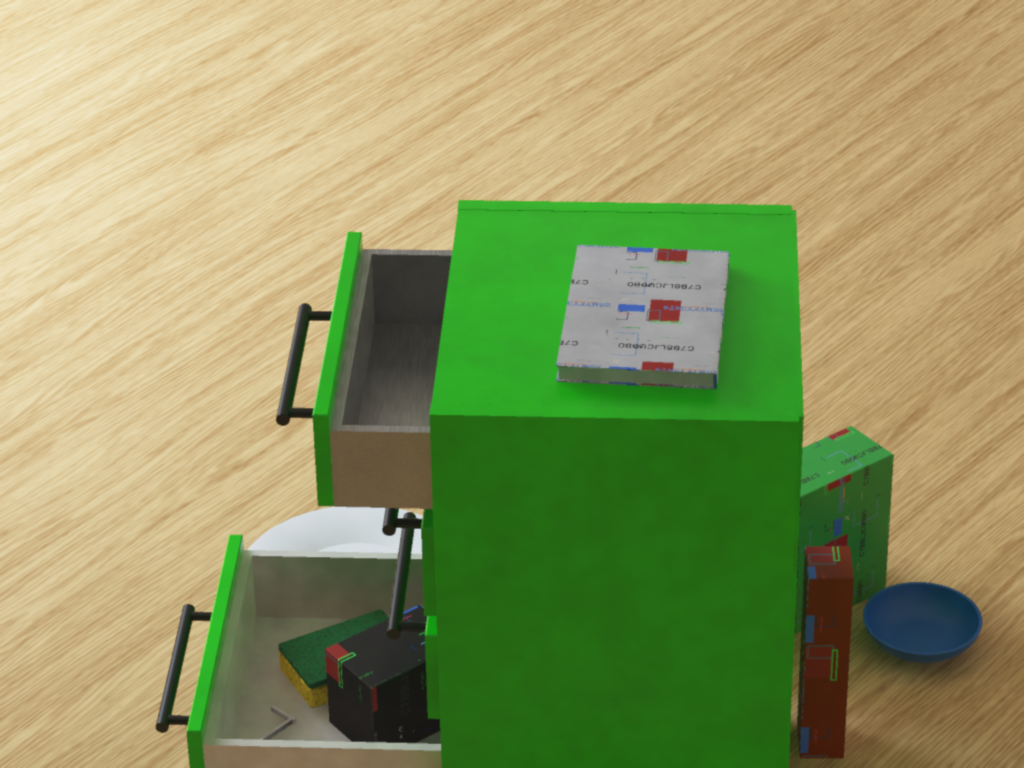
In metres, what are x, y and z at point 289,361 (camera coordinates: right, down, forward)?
(-0.172, -0.017, 2.480)

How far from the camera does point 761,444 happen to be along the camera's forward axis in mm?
2318

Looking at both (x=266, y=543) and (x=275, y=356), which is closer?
(x=266, y=543)

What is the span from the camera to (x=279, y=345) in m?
3.360

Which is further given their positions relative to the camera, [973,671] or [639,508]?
[973,671]

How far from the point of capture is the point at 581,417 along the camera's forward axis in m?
2.314

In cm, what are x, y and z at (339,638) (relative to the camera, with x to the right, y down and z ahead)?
(-14.6, 21.5, 271.0)

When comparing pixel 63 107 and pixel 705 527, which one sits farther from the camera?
pixel 63 107

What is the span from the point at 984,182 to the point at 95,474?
1093 millimetres

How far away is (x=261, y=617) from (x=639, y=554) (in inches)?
20.18

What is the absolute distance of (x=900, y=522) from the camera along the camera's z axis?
3.083 meters

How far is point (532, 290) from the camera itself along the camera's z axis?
2.460 m

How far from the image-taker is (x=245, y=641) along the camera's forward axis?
2.714 m

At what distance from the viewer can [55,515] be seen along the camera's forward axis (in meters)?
3.113

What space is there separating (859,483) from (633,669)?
1.715 feet

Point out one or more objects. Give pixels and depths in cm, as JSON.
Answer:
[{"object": "book", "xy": [644, 317], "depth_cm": 239.9}]

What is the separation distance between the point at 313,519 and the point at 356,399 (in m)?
0.622

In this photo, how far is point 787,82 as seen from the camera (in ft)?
12.548
